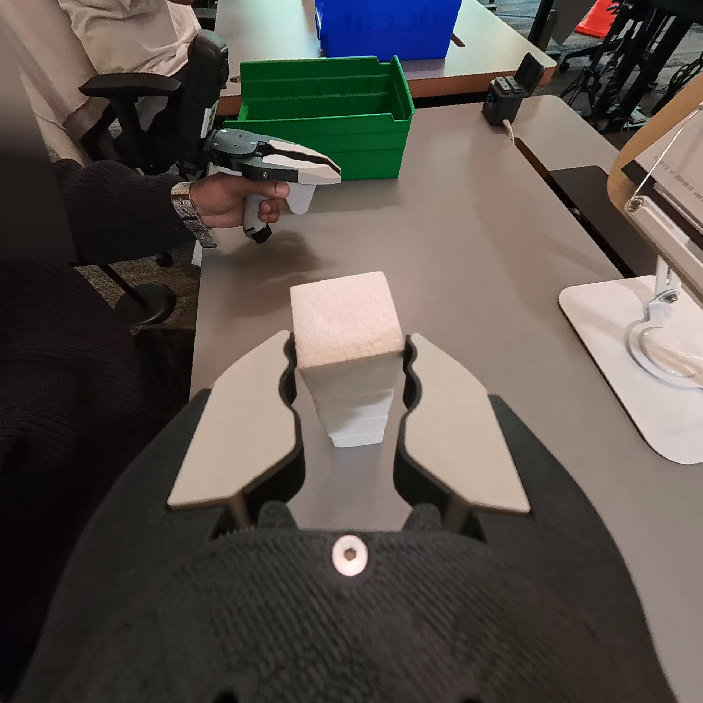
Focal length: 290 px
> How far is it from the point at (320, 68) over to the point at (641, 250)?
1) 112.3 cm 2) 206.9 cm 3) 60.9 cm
3)
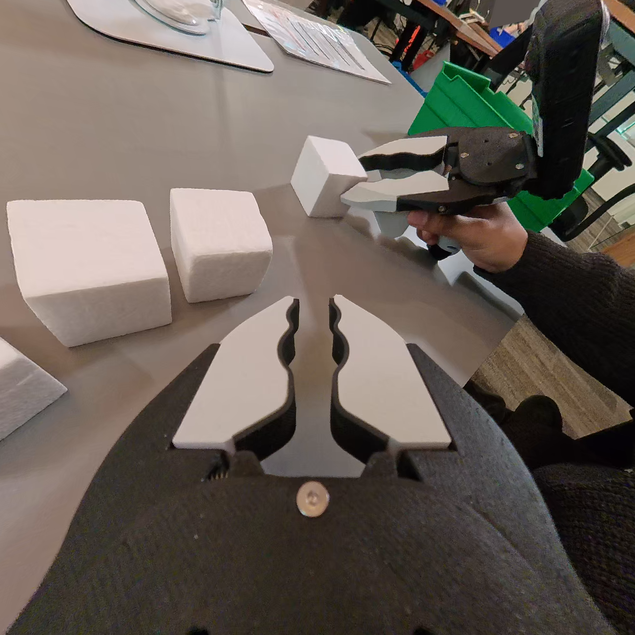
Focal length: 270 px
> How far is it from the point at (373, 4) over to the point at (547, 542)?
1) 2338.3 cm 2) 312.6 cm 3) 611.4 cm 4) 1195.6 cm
2)
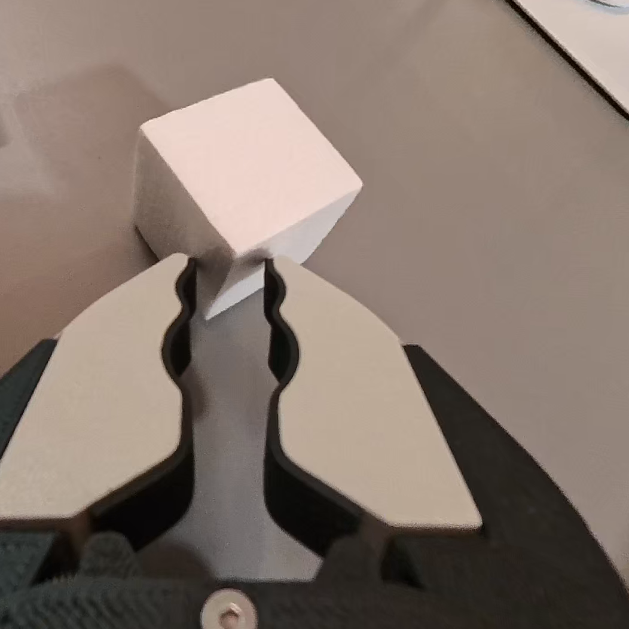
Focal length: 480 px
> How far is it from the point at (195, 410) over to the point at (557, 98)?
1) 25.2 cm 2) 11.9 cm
1)
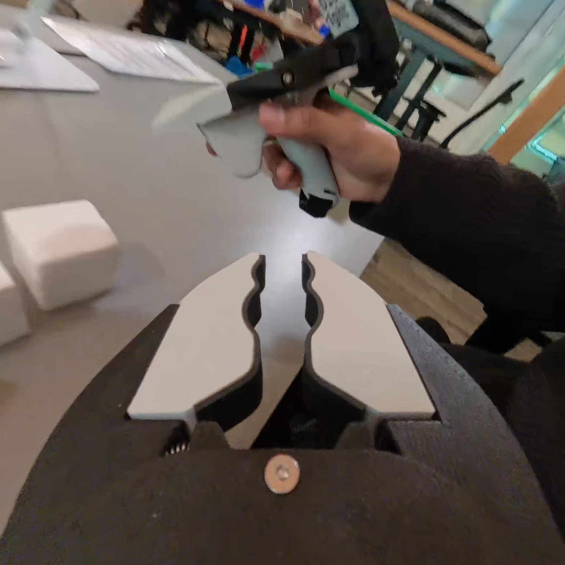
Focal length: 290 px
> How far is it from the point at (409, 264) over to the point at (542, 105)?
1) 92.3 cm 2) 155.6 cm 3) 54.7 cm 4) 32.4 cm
2)
